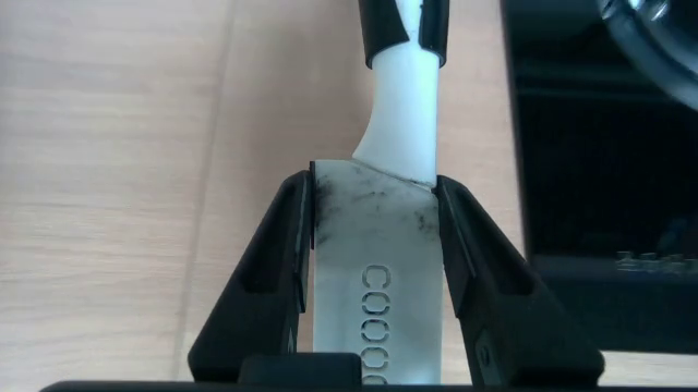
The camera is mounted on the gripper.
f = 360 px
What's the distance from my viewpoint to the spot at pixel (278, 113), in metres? About 0.261 m
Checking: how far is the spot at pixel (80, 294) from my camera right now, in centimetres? About 21.5 cm
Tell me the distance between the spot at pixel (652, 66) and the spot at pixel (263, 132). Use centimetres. About 30.2 cm
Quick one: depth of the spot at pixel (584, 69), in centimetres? About 27.2 cm
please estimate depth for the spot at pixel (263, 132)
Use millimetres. About 256 mm
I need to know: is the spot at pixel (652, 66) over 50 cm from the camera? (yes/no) No
